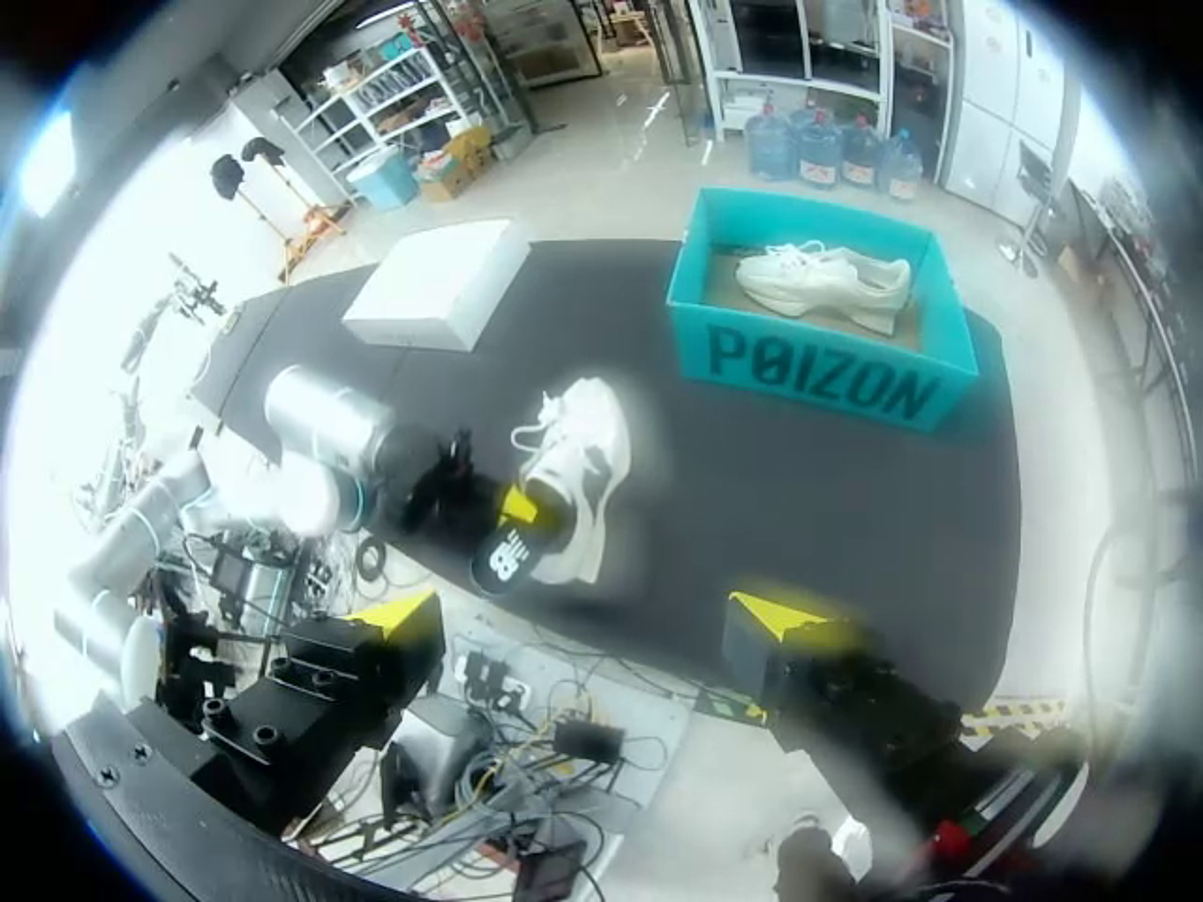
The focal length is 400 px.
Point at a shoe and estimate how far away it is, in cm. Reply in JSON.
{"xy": [578, 461], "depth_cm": 47.4}
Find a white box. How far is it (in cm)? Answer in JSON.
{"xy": [433, 295], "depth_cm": 67.8}
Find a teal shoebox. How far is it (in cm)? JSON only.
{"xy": [905, 380], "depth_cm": 35.9}
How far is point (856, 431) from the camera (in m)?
0.46
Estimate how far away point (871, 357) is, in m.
0.36
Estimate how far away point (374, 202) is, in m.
2.93
